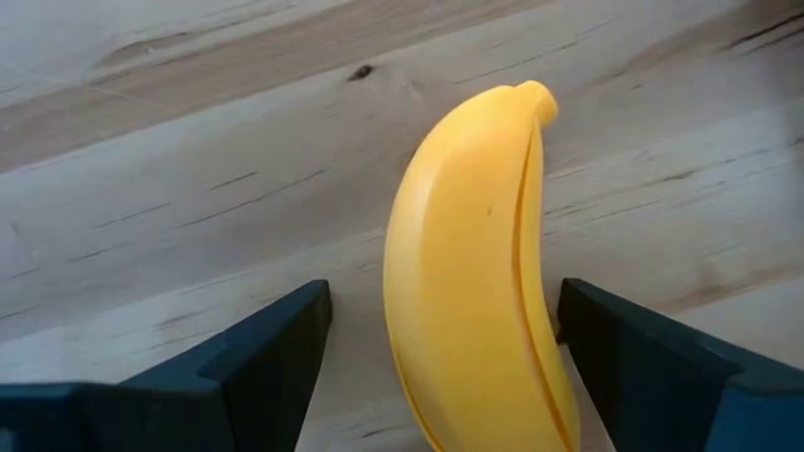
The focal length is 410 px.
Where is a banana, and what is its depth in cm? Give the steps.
Location: (484, 378)
Opposite edges: (384, 278), (539, 267)
Span in pixels = √((539 − 384)² + (278 − 267)²) = 155 px
Real span ≈ 3.4 cm
Distance = focal length × real span ÷ span in pixels = 410 × 3.4 ÷ 155 = 9.0 cm
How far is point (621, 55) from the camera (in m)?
0.11
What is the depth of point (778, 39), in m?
0.11
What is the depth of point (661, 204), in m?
0.11
